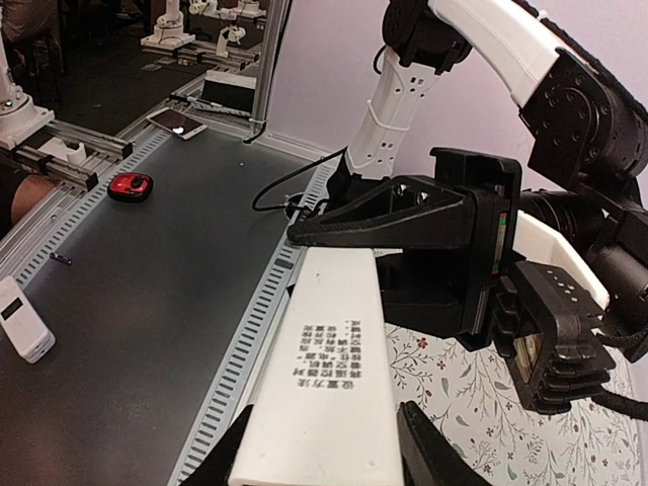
- foreground pick, the point at 135,249 vs the point at 266,448: The point at 266,448
- foreground pick, the point at 154,345 vs the remote located at 329,396: The remote located at 329,396
- foreground pick, the point at 434,220 vs the point at 380,390: The point at 380,390
